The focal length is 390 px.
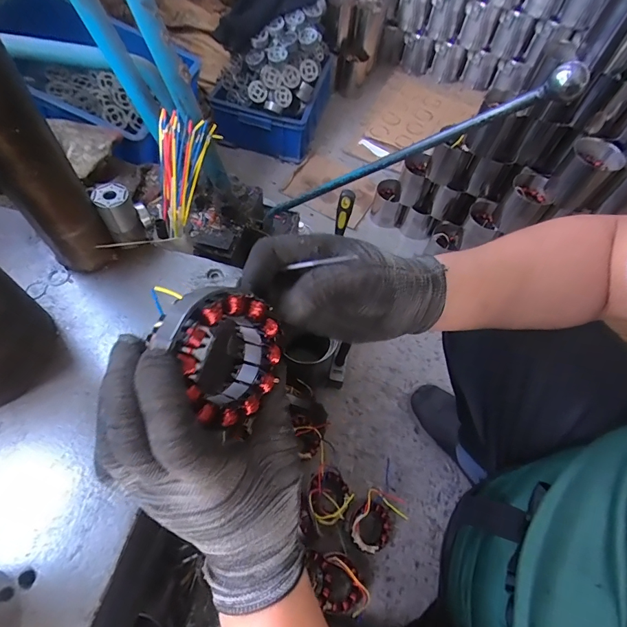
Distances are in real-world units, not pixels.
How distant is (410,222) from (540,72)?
1.402ft

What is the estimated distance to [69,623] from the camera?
1.004 ft

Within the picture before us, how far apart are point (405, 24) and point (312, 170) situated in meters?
0.81

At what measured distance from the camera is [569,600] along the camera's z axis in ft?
0.88

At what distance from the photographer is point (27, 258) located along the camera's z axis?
1.530 feet

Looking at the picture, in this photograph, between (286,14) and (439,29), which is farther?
(439,29)

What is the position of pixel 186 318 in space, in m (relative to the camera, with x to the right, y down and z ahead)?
(-0.069, 0.003, 0.214)

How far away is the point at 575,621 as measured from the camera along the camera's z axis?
10.19 inches

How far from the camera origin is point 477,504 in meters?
0.38

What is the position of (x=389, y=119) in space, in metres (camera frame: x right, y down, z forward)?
(0.265, -0.674, 1.361)

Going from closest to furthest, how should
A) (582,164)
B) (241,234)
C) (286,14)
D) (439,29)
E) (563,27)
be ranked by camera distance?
(241,234) → (582,164) → (286,14) → (563,27) → (439,29)

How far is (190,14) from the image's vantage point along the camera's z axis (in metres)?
1.25

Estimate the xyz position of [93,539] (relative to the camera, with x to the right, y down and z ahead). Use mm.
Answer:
(-189, 194, 335)

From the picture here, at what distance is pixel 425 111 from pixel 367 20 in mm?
355

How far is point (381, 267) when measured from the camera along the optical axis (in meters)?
0.27

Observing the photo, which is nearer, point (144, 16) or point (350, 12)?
point (144, 16)

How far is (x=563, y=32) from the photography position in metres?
1.26

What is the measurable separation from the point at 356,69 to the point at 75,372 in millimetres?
1419

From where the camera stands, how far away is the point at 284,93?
3.605 ft

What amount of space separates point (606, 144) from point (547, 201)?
137 mm

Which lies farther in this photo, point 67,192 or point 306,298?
point 67,192

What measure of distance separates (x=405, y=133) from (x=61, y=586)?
1420 millimetres

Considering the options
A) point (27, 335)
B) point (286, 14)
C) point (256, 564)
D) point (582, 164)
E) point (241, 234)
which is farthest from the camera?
point (286, 14)
